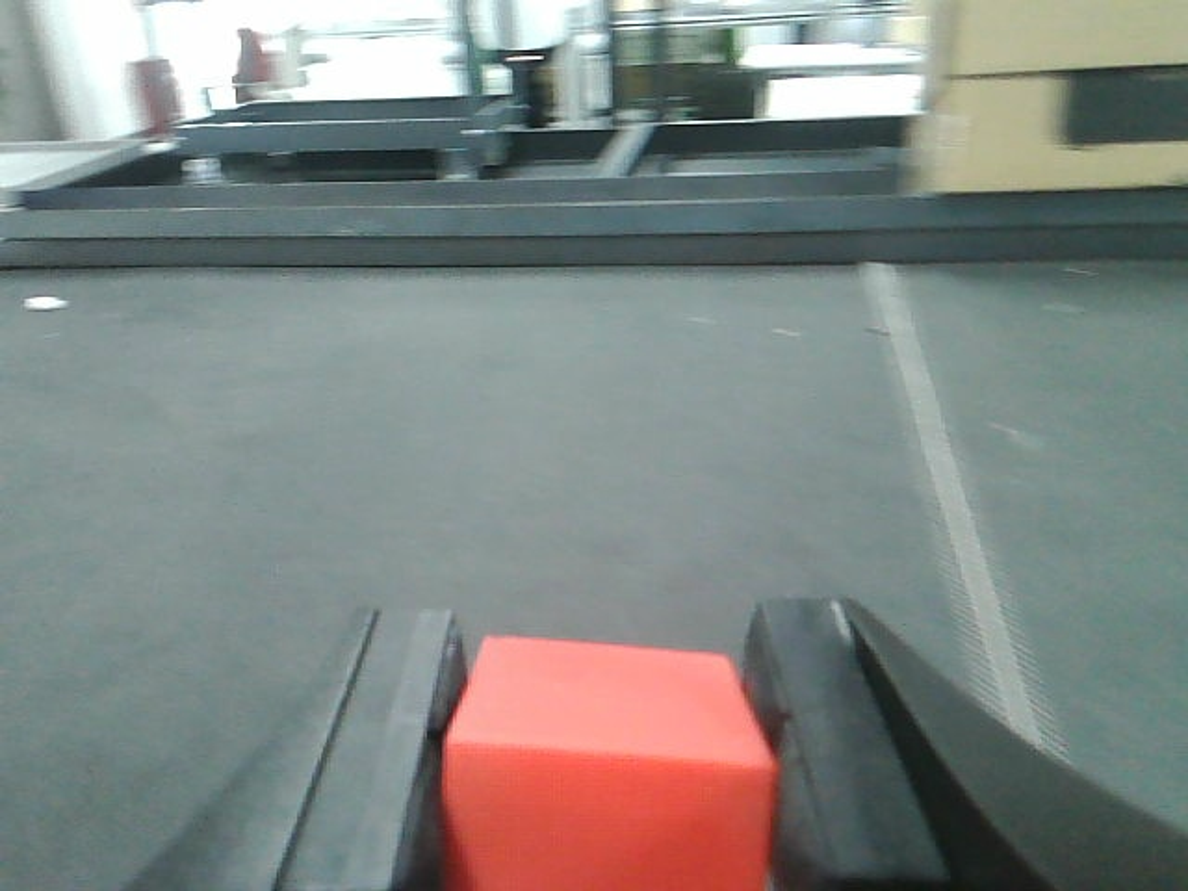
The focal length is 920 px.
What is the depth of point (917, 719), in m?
0.087
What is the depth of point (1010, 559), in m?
0.573
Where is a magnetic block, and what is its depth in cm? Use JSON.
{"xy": [607, 761], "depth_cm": 9.2}
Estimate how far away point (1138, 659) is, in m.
0.493
